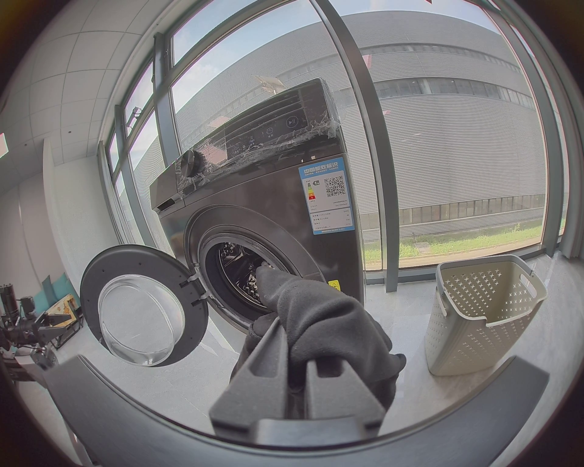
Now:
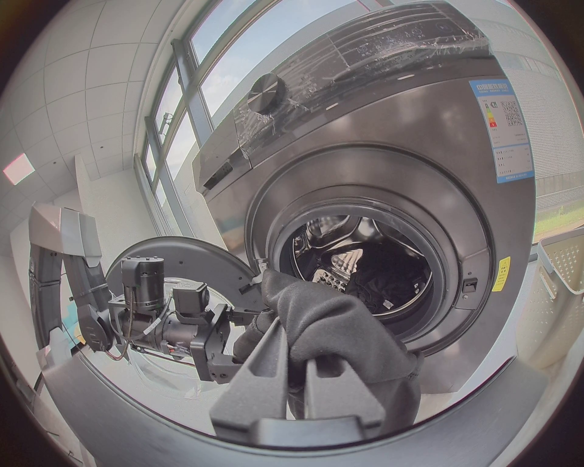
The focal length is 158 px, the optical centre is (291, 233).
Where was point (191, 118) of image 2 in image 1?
[157, 117]
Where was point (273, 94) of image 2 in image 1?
[194, 165]
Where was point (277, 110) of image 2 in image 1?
[195, 177]
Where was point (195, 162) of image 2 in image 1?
[151, 187]
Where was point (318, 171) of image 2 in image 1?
[219, 216]
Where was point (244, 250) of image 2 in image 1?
[184, 256]
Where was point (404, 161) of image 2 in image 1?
[258, 219]
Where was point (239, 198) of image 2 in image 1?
[179, 222]
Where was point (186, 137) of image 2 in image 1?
[150, 133]
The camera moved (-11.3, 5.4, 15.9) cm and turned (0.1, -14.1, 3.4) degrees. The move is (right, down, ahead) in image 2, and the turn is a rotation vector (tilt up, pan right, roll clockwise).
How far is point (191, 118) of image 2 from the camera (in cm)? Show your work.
In image 1: (157, 117)
Lens distortion: too large to triangulate
Estimated depth ~ 105.4 cm
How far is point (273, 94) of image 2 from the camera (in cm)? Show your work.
In image 1: (194, 165)
Lens distortion: too large to triangulate
Estimated depth ~ 16.8 cm
